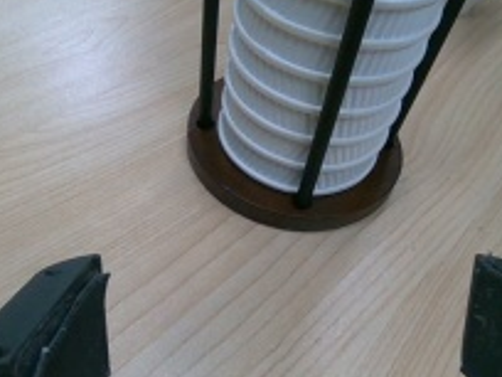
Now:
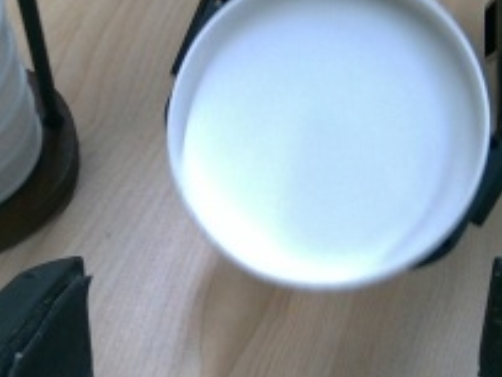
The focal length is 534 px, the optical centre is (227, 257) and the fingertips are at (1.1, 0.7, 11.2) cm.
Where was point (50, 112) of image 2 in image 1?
[391, 133]
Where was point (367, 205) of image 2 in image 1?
out of view
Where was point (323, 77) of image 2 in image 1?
out of view
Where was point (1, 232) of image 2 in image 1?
[331, 214]
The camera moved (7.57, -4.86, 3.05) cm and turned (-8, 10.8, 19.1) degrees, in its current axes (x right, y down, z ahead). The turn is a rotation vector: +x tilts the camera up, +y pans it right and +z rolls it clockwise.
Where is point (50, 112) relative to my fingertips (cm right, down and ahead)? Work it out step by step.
Match in image 1: (391, 133)
Lens distortion: small
With the camera's turn undone = (391, 133) rotated by (8, -10.8, -19.1) degrees = (230, 26)
Parallax in x = 230 - 50 = 180 px
Pixels from centre = 230 - 227 = 3 px
Depth = (focal length × move right - pixels from centre × move ahead) / parallax = (534 × 7.57 - 3 × 3.05) / 180 = (4042.38 - 9.15) / 180 = 4033.23 / 180 = 22.4 cm
Right of the camera = (x - centre x) × depth / focal length = (50 - 227) × 22.4 / 534 = -7.4 cm
Down from the camera = (y - centre y) × depth / focal length = (112 - 257) × 22.4 / 534 = -6.1 cm
Offset = (right, down, depth) - fingertips = (-7.4, -6.1, 22.4) - (1.1, 0.7, 11.2) = (-8.5, -6.8, 11.2) cm
Between the fingers? no
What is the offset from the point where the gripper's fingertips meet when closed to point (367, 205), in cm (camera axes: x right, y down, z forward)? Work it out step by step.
Match in image 1: out of view, so can't triangulate
Estimated depth ≈ 12.7 cm
Right of the camera = (x - centre x) × depth / focal length = (367 - 227) × 12.7 / 534 = 3.3 cm
Down from the camera = (y - centre y) × depth / focal length = (205 - 257) × 12.7 / 534 = -1.2 cm
Offset = (right, down, depth) - fingertips = (3.3, -1.2, 12.7) - (1.1, 0.7, 11.2) = (2.2, -1.9, 1.5) cm
Between the fingers? no
